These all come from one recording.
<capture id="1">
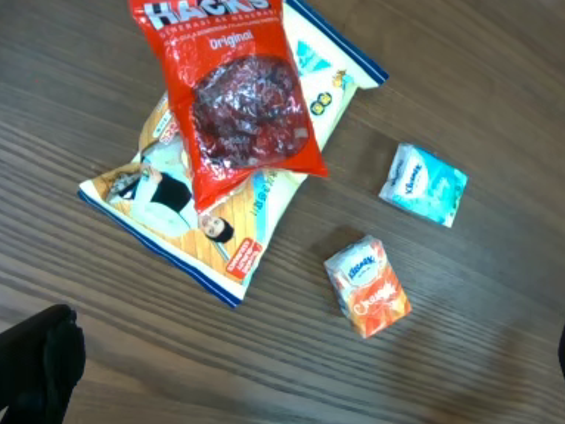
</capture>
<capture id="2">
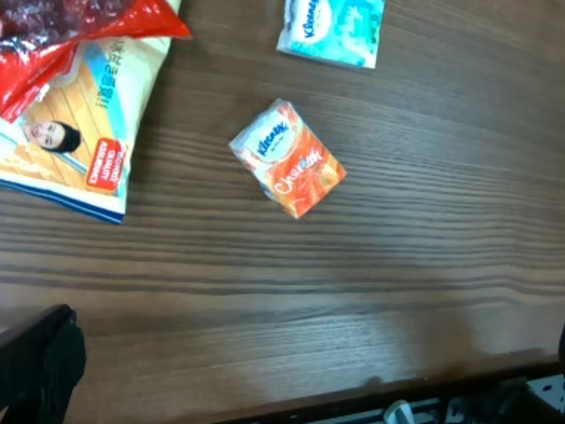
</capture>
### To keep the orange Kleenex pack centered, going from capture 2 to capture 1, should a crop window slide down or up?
down

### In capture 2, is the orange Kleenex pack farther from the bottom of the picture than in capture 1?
yes

